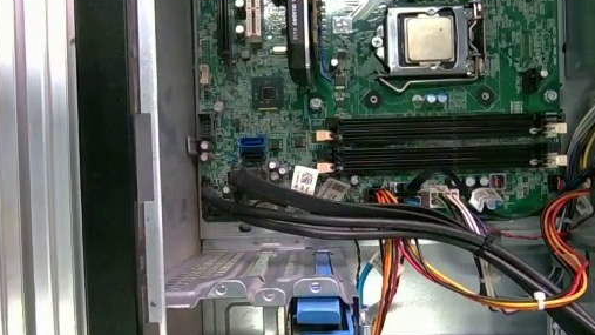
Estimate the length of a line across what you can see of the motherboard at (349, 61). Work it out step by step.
True span ≈ 24.3 cm
Opposite edges: (196, 61), (558, 61)
Apparent span = 558 − 196 = 362 px
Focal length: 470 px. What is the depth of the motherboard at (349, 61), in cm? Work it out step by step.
Distance from the camera = focal length × true span ÷ apparent span = 470 × 24.3 ÷ 362 = 31.5 cm
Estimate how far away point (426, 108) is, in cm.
31.1
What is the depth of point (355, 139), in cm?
30.7
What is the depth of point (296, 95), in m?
0.313
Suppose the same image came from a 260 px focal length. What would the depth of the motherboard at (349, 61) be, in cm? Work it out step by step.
Distance from the camera = focal length × true span ÷ apparent span = 260 × 24.3 ÷ 362 = 17.5 cm
